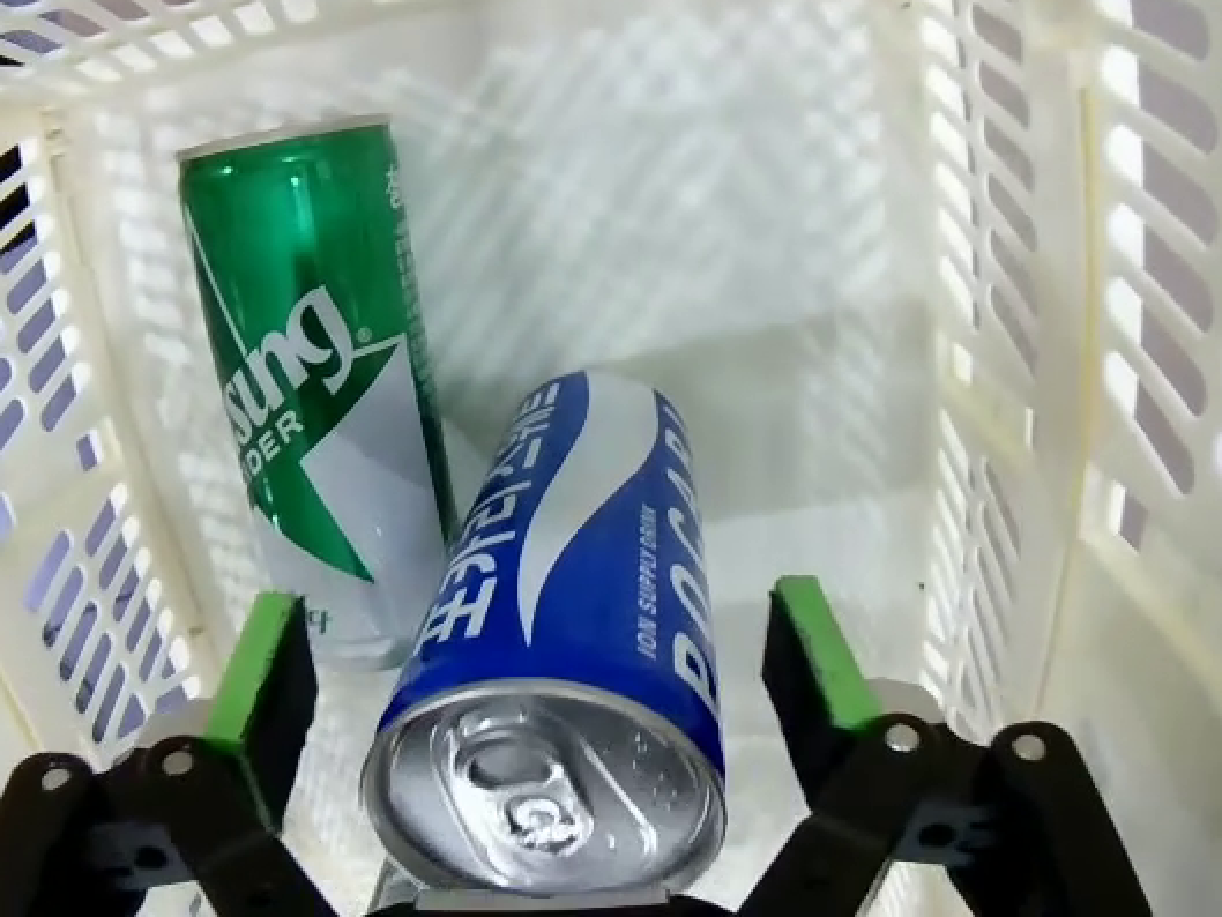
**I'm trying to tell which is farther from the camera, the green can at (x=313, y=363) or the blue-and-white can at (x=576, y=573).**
the green can

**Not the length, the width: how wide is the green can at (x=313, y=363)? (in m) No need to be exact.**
~0.05 m

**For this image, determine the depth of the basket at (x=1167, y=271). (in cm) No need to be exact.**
~9 cm

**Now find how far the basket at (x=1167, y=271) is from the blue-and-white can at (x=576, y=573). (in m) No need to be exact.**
~0.10 m

